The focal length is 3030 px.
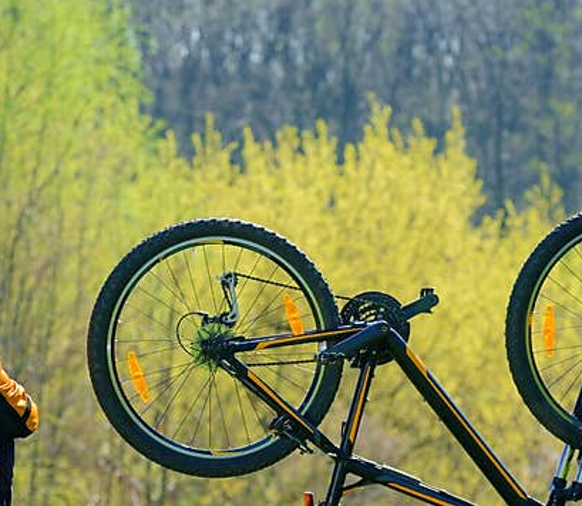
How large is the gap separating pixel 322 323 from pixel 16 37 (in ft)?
124

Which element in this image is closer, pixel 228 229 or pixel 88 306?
pixel 228 229

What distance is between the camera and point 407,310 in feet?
53.0

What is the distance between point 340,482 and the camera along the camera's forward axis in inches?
625

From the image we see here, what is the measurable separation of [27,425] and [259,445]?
4.74 feet

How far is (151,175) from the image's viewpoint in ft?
193

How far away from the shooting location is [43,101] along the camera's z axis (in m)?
53.2

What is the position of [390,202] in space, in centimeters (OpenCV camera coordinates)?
(193, -98, 5862)

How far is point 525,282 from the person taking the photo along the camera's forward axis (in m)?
16.2

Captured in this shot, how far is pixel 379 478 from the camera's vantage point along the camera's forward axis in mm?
16065

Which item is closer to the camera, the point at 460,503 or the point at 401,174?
the point at 460,503

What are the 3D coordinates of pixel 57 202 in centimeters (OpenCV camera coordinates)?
(-408, -88, 5298)

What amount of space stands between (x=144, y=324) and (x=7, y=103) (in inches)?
229

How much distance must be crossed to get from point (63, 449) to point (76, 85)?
6.57 m

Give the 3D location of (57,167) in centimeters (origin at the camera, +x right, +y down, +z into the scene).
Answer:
(-411, -151, 5327)

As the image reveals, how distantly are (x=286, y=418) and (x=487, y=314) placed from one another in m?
42.1

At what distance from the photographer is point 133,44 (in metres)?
61.5

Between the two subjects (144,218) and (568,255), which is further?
(144,218)

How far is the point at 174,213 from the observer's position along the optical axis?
57.4 meters

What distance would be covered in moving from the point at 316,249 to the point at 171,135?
7.36 metres

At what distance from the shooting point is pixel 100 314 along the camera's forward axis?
16.1 meters
